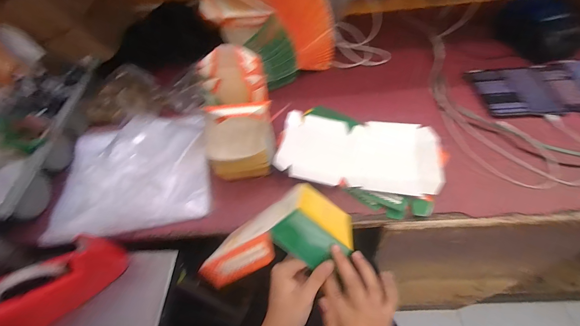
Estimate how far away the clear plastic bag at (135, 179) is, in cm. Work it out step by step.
Edges: (39, 237), (209, 210)
True size ≈ 37.5 cm
Apparent size = √((209 - 39)² + (237 - 210)²) = 172 px
Focal length ≈ 270 px
Distance from the camera = focal length · true size / apparent size = 270 · 37.5 / 172 = 58.9 cm
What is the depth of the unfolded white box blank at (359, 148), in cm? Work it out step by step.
Edges: (279, 144), (443, 165)
True size ≈ 34.2 cm
Apparent size = √((443 - 279)² + (165 - 144)²) = 165 px
Distance from the camera = focal length · true size / apparent size = 270 · 34.2 / 165 = 56.0 cm
